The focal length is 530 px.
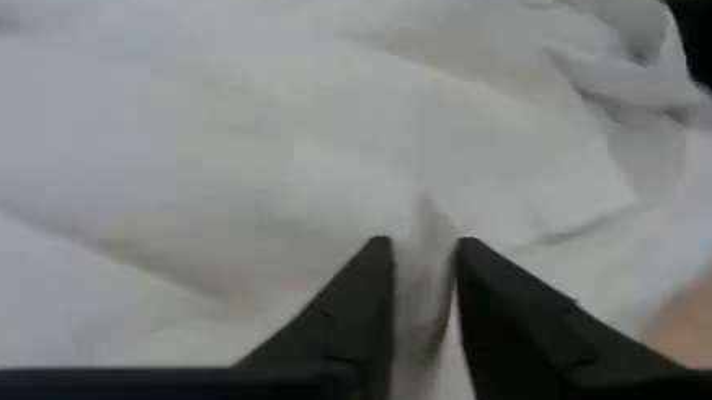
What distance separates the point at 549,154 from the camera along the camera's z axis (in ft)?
0.789

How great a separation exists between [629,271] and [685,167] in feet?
0.199

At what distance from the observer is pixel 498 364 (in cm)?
8.1

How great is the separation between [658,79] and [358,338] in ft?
0.740

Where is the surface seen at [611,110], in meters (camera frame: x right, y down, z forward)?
(0.121, -0.042, 0.239)

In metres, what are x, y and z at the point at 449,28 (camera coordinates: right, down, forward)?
(0.042, -0.076, 0.229)

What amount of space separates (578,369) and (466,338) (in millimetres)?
40

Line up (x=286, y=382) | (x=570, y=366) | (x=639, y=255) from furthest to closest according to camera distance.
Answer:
1. (x=639, y=255)
2. (x=570, y=366)
3. (x=286, y=382)

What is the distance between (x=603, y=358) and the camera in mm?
60

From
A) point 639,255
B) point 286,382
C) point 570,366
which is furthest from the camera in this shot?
point 639,255

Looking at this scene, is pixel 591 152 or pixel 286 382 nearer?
pixel 286 382

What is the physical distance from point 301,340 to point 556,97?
20.6 centimetres

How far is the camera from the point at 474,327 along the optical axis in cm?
9.2

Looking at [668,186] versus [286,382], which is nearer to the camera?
[286,382]

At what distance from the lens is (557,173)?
236 millimetres

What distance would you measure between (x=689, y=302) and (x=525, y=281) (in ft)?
0.651

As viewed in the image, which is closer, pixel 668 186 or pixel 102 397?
pixel 102 397

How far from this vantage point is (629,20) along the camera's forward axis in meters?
0.239

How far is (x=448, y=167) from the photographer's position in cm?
23.6

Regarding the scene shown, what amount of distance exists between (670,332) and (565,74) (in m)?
0.124

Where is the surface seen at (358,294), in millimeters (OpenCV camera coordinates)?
(0, 14, 78)

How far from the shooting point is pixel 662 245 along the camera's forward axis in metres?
0.208

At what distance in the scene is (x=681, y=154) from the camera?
231mm
